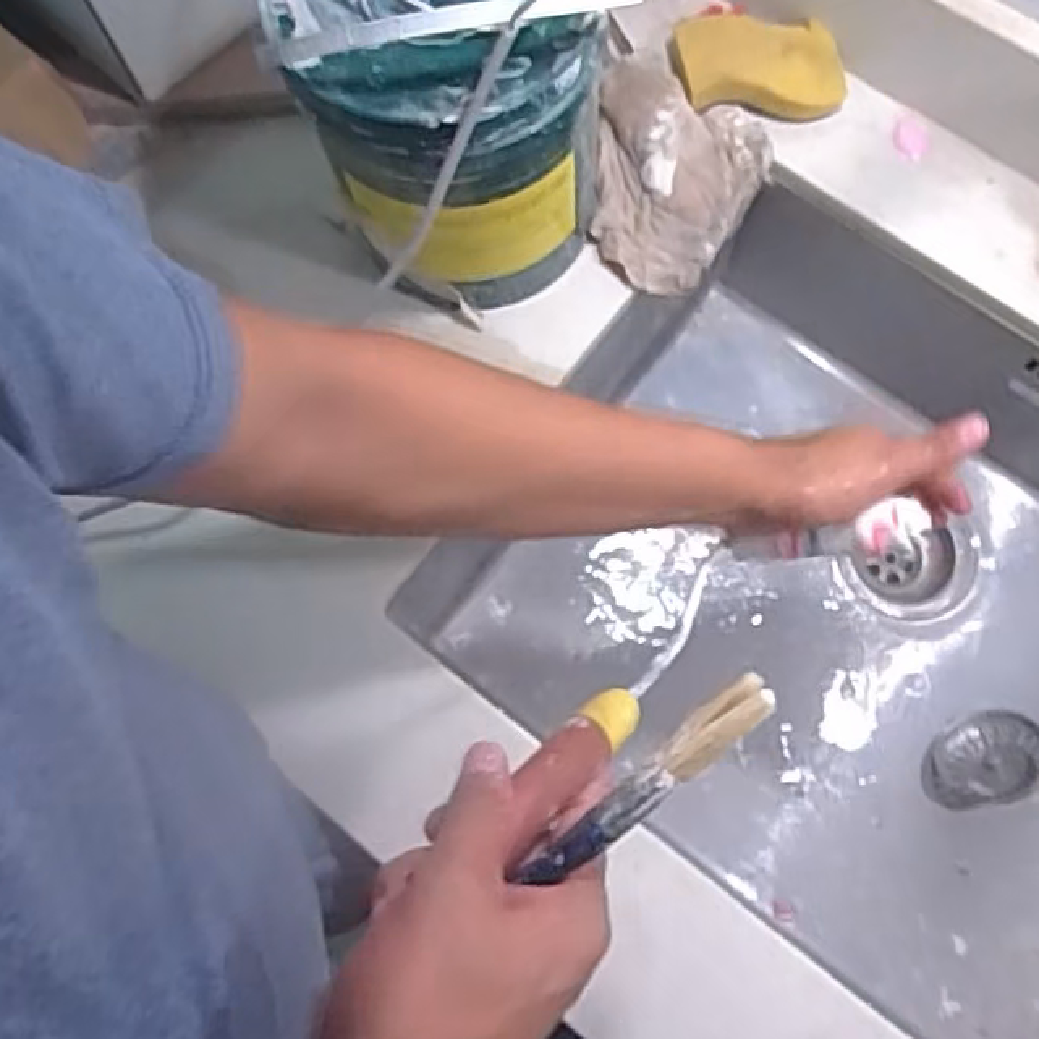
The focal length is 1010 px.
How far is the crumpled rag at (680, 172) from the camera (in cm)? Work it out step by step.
Edges: (656, 50), (656, 297)
Physical span ~ 17.4 cm
Span in the image = 297 - 50 = 247 px
Depth = focal length * physical span / span in the image = 1010 * 17.4 / 247 = 71.1 cm
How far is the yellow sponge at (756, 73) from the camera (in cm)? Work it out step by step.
Edges: (668, 52), (846, 79)
Physical span ~ 13.0 cm
Span in the image = sqrt((846 - 668)**2 + (79 - 52)**2) = 180 px
Depth = focal length * physical span / span in the image = 1010 * 13.0 / 180 = 72.9 cm
